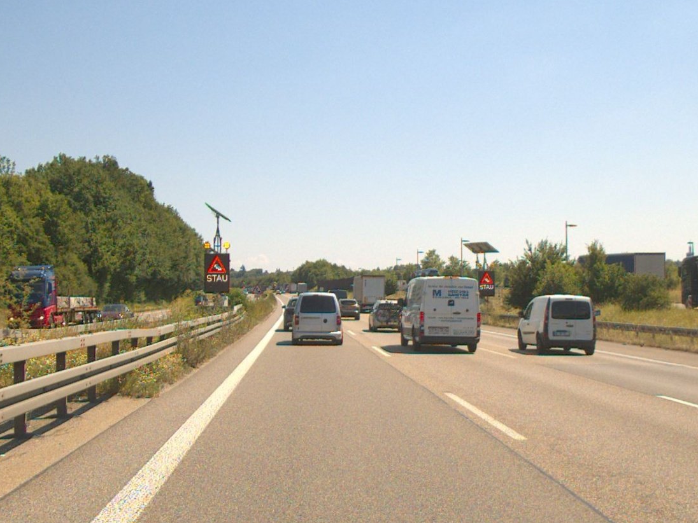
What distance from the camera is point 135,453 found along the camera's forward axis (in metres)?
10.1

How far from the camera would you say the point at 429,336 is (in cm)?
3092

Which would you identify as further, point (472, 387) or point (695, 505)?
point (472, 387)

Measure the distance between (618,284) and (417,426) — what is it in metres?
58.1

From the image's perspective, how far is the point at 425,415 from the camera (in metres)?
13.7

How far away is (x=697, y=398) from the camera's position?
55.7ft

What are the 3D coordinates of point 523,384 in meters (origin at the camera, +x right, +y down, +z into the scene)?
(3.25, 2.19, 19.16)

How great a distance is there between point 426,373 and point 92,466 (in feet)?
43.1

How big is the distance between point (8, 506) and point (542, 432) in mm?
6705

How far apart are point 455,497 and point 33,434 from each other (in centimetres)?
533

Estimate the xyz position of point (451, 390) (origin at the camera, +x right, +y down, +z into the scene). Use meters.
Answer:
(1.78, 2.14, 17.84)

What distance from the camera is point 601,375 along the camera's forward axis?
72.0ft

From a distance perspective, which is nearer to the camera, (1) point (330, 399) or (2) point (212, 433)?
(2) point (212, 433)

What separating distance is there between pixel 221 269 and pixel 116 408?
41.7 meters

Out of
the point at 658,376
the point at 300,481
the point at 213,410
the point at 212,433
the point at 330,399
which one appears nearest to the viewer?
the point at 300,481

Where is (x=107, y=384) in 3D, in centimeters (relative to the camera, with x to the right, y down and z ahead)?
(-378, 184, 1599)

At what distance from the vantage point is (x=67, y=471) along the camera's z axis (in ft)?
29.9

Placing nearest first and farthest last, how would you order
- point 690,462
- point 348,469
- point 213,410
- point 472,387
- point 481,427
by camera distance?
point 348,469, point 690,462, point 481,427, point 213,410, point 472,387

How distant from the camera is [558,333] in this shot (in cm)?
3096

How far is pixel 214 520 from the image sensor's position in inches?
283

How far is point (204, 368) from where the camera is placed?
23.1 metres

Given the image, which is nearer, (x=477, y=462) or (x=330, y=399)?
(x=477, y=462)

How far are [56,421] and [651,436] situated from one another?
726cm
